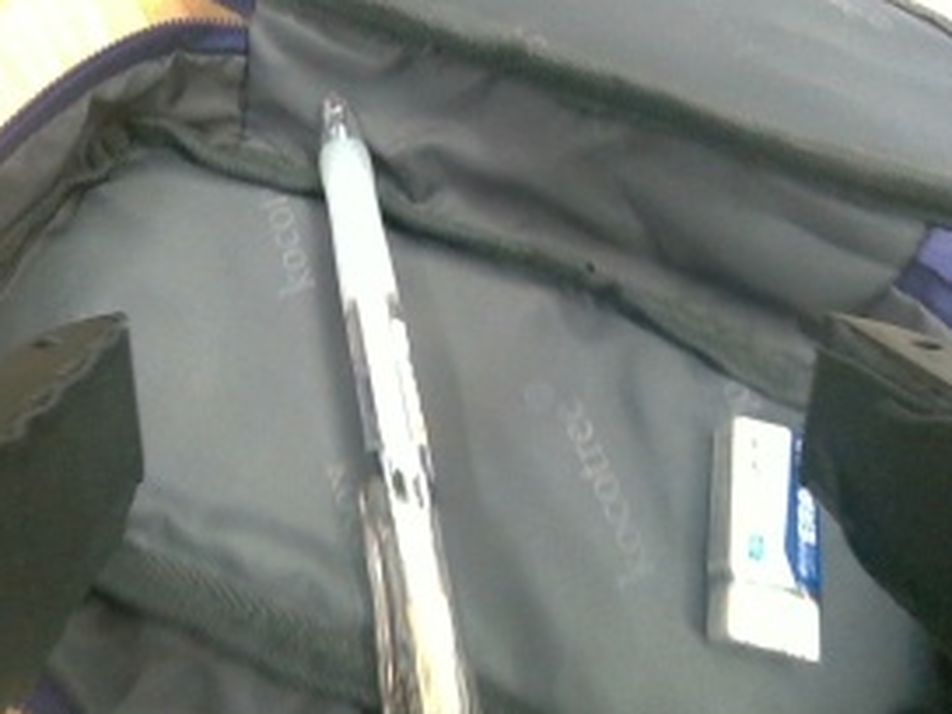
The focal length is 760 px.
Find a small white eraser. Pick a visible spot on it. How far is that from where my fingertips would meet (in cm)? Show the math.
Where the fingertips would meet: pixel (461, 348), depth ≈ 11.2 cm
Small white eraser: pixel (764, 516), depth ≈ 14.8 cm
Ahead = object depth - fingertip depth = 14.8 - 11.2 = 3.6 cm
Right of the fingertips ≈ 6.2 cm
Down from the fingertips ≈ 3.5 cm
Straight-line distance = √(ahead² + right² + down²) = √(3.6² + 6.2² + 3.5²) = 8.0 cm
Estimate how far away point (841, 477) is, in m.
0.084
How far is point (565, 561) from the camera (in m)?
0.149
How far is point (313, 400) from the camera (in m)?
0.162
